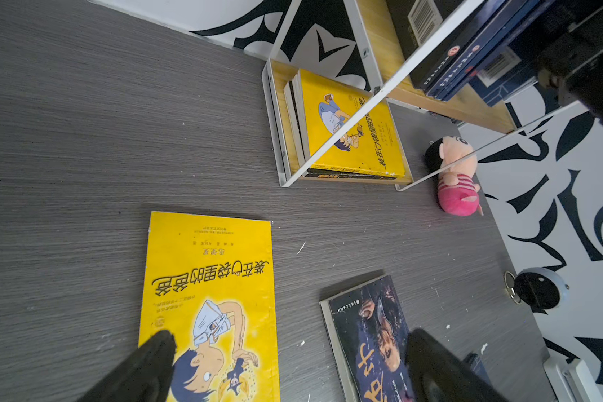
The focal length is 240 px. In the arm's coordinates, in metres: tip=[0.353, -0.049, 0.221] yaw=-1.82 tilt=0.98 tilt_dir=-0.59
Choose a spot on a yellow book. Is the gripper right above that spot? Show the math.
Yellow book: at (208, 292)
Going straight down, the gripper lands at: (202, 335)
Error right in the picture ~ 0.001 m
Error up in the picture ~ 0.040 m
Picture right, in the arm's axes = (cos(yaw), sin(yaw)) = (cos(-1.82), sin(-1.82)) = (-0.247, -0.969)
Picture up, in the arm's axes = (-sin(yaw), cos(yaw)) = (0.969, -0.247)
Move = error right * picture right + error up * picture up = 0.001 * (-0.247, -0.969) + 0.040 * (0.969, -0.247) = (0.039, -0.011) m
New position = tip + move = (0.353, -0.049) + (0.039, -0.011) = (0.392, -0.060) m
Distance to move = sqrt(0.039**2 + (-0.011)**2) = 0.041 m
Lined up (within 0.02 m)? 0.041 >= 0.02, so no
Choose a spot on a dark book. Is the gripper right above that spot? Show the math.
Dark book: at (417, 17)
Going straight down, the gripper lands at: (202, 335)
Error right in the picture ~ 0.117 m
Error up in the picture ~ 0.242 m
Picture right, in the arm's axes = (cos(yaw), sin(yaw)) = (cos(-1.82), sin(-1.82)) = (-0.247, -0.969)
Picture up, in the arm's axes = (-sin(yaw), cos(yaw)) = (0.969, -0.247)
Move = error right * picture right + error up * picture up = 0.117 * (-0.247, -0.969) + 0.242 * (0.969, -0.247) = (0.206, -0.173) m
New position = tip + move = (0.353, -0.049) + (0.206, -0.173) = (0.559, -0.222) m
Distance to move = sqrt(0.206**2 + (-0.173)**2) = 0.269 m
Lined up (within 0.02 m)? 0.269 >= 0.02, so no
